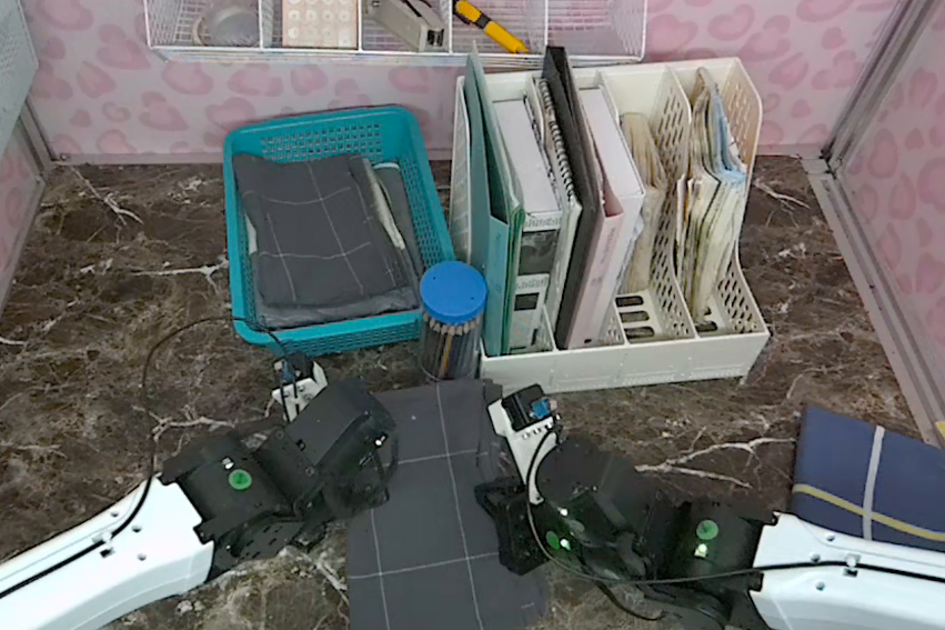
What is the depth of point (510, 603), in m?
0.823
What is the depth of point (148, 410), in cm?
98.0
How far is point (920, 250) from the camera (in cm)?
110.0
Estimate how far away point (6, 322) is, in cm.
105.6
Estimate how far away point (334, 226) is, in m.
1.078
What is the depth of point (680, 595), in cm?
58.0
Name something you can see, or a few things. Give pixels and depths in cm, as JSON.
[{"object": "beige grey folded pillowcase", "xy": [389, 182], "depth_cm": 115.6}, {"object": "grey stapler", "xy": [394, 13], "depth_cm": 103.7}, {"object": "black folder", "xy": [581, 157], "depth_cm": 80.3}, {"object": "pink white book", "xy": [612, 161], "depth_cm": 87.7}, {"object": "clear tape roll", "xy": [235, 28], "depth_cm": 99.8}, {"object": "yellow utility knife", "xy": [471, 13], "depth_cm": 100.7}]
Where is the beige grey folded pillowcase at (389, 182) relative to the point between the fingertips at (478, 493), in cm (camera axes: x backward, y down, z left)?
-35.6, -31.8, 8.9
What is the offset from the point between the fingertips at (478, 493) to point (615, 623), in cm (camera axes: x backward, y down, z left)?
-2.2, 13.6, -13.8
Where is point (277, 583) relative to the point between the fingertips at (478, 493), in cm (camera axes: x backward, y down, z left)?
-5.0, 10.8, 20.1
